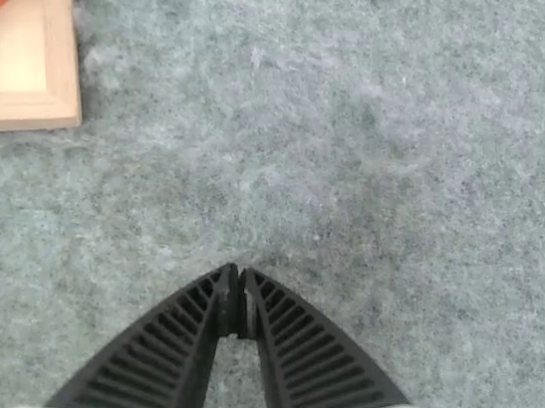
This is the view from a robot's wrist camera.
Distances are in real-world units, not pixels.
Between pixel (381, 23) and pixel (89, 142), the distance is 13.3 centimeters.
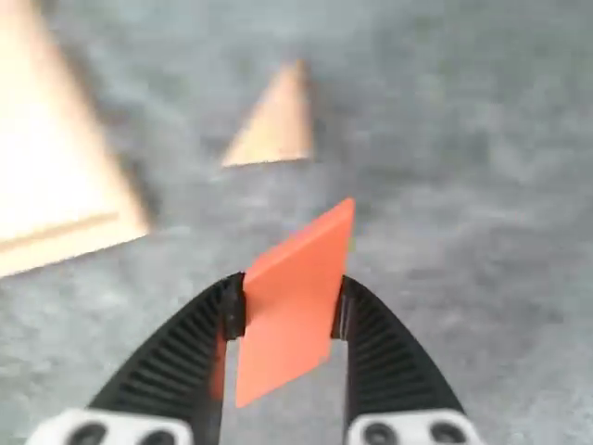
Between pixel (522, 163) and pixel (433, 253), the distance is 4.9 centimeters.
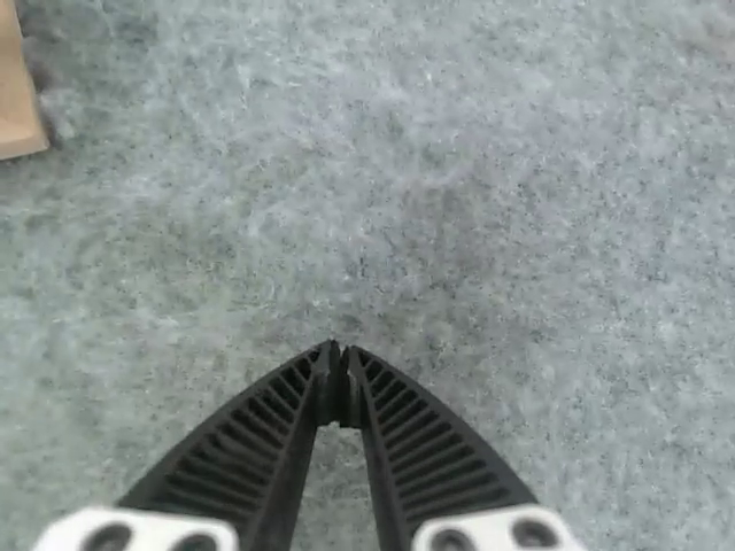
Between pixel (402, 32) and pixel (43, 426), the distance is 16.8 centimeters.
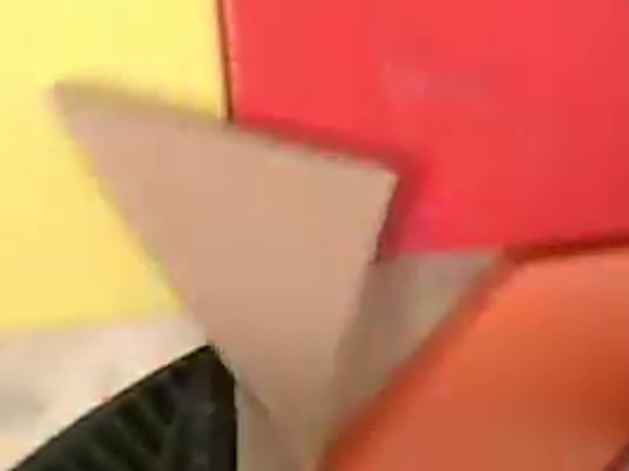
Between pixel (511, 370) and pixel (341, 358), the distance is 2.0 centimeters.
